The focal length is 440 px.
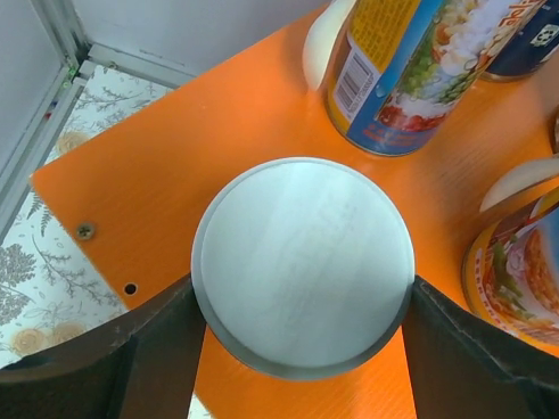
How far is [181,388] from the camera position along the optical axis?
0.385 ft

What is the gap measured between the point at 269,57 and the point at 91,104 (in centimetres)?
42.8

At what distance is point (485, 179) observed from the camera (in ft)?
0.769

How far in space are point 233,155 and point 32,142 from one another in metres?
0.464

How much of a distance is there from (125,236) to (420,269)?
138mm

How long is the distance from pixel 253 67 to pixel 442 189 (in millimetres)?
119

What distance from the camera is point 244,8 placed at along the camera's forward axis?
49.7 cm

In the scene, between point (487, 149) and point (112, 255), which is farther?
point (487, 149)

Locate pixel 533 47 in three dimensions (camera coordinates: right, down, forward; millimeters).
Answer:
(136, -87, 229)

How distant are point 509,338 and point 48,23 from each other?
63.6cm

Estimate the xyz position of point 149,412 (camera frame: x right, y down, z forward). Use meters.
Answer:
(-0.028, 0.044, 0.095)

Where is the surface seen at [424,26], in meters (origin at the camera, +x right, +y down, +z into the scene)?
(0.050, -0.063, 0.151)

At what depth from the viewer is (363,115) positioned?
0.208 m

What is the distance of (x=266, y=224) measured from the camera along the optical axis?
0.129 m

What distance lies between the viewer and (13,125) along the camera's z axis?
1.857 feet

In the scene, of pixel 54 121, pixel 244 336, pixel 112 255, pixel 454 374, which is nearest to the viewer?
pixel 454 374

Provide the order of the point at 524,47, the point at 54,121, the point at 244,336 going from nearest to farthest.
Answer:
1. the point at 244,336
2. the point at 524,47
3. the point at 54,121

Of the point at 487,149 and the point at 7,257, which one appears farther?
the point at 7,257

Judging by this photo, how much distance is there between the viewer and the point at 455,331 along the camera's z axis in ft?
0.289

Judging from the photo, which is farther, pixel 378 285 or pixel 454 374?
pixel 378 285

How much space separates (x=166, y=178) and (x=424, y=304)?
0.140 m

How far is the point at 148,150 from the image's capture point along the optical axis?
21.4 centimetres

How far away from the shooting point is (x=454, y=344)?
84 millimetres
